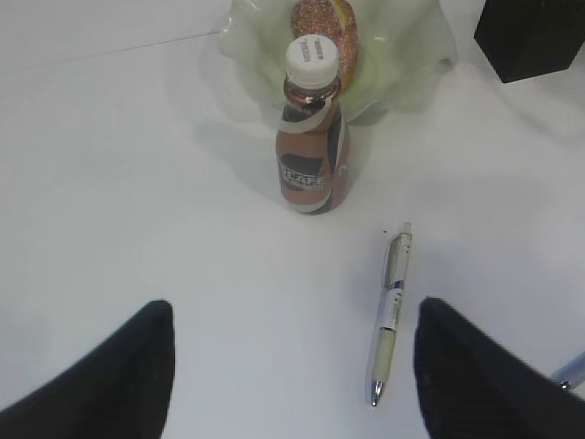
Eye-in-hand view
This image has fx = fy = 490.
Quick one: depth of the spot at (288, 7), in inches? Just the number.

20.4

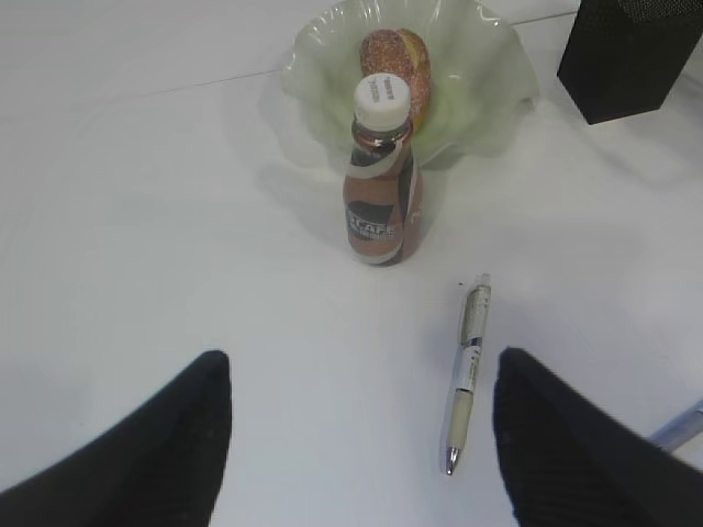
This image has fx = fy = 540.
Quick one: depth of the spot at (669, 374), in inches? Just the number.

14.8

